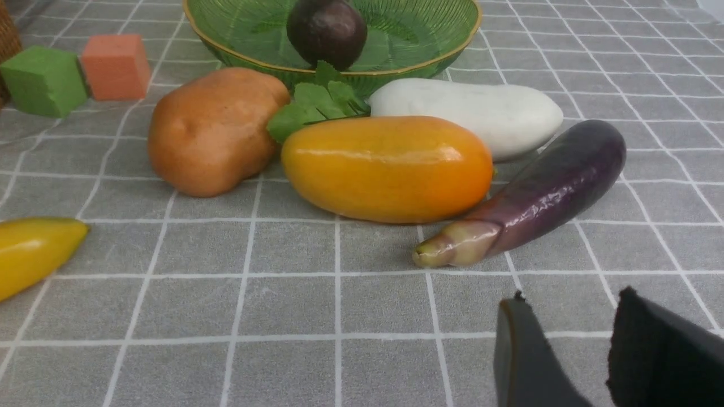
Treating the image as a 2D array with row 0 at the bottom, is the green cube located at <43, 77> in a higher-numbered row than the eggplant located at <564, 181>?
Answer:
yes
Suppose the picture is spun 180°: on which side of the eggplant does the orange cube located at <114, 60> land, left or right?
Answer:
right
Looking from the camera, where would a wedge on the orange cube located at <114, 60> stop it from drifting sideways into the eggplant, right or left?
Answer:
right
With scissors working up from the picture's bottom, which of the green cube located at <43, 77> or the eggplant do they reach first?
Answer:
the eggplant
